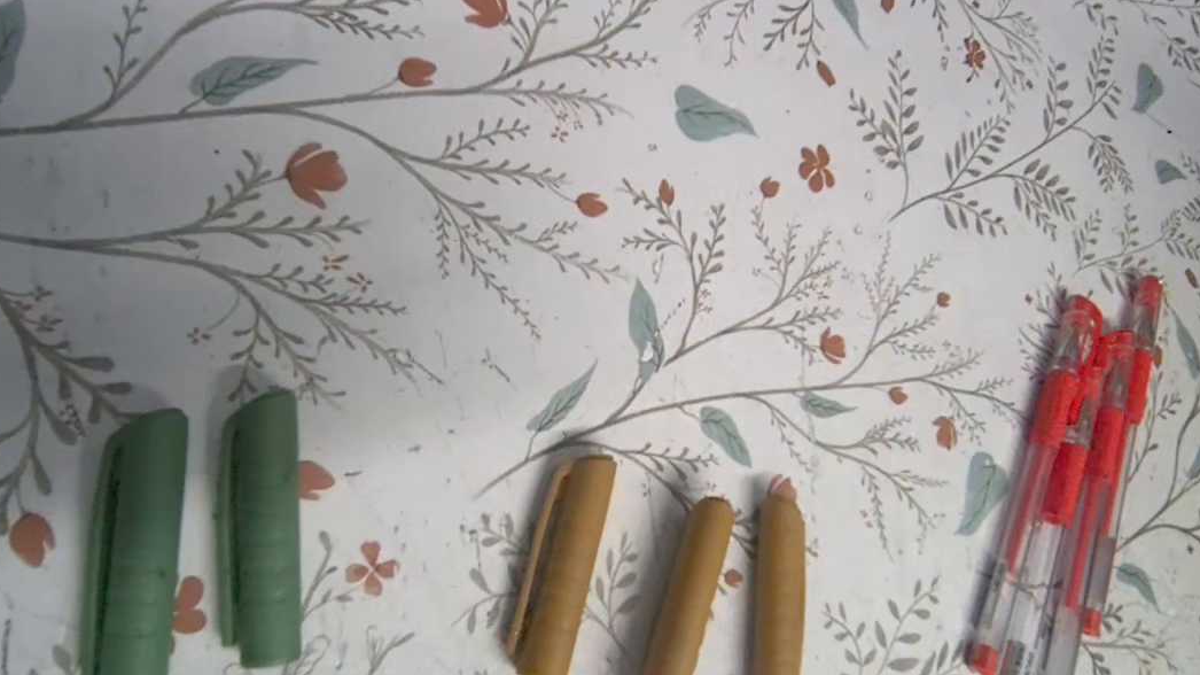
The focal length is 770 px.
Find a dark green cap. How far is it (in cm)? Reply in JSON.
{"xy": [146, 452], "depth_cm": 16.7}
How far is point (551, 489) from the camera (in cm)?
20.9
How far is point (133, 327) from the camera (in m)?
0.180
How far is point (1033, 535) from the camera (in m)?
0.279
